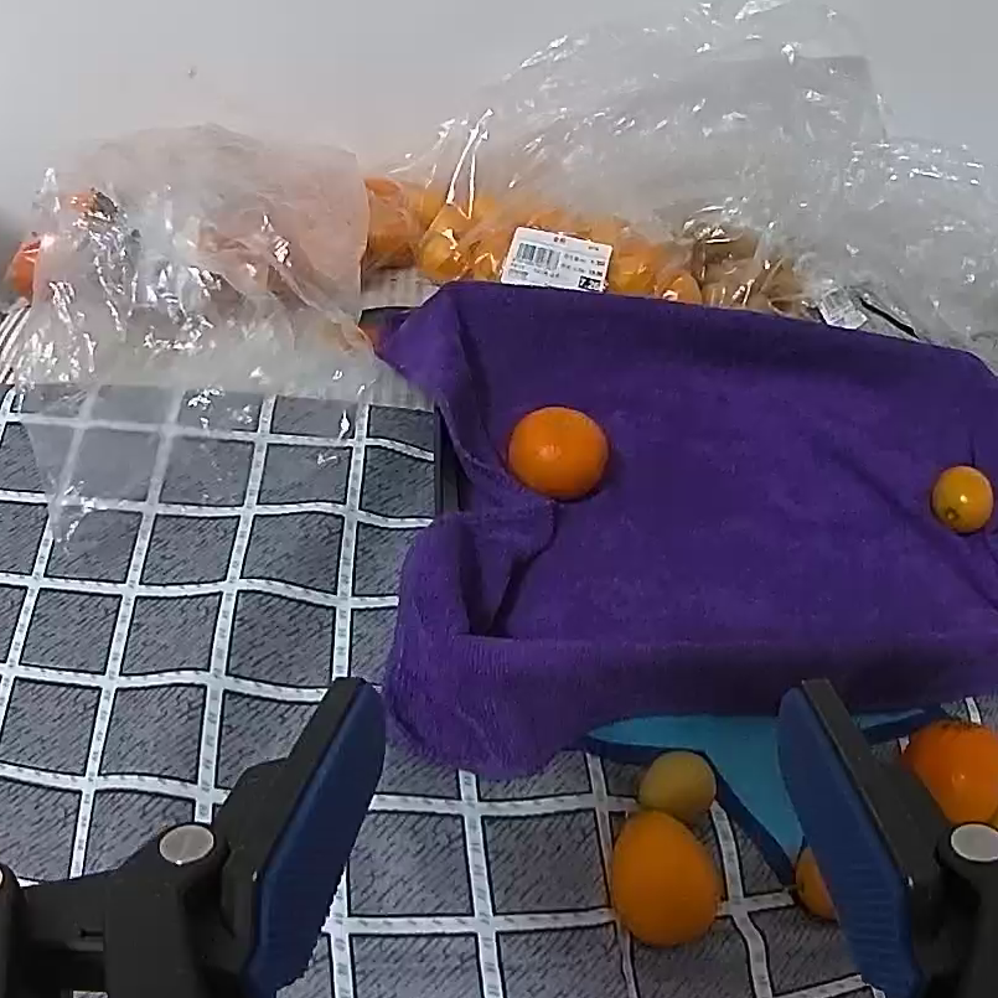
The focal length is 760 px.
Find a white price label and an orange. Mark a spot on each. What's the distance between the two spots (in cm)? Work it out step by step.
White price label: pixel (542, 254), depth ≈ 41.7 cm
Orange: pixel (556, 450), depth ≈ 30.3 cm
Offset in the image plane ≈ 12.0 cm
Depth offset = 41.7 - 30.3 = 11.4 cm
Distance = √(offset in the image plane² + depth offset²) = √(12.0² + 11.4²) = 16.6 cm
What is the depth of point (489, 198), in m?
0.419
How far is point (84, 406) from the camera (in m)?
0.281
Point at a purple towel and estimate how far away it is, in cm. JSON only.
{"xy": [755, 546], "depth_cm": 32.4}
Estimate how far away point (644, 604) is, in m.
0.291
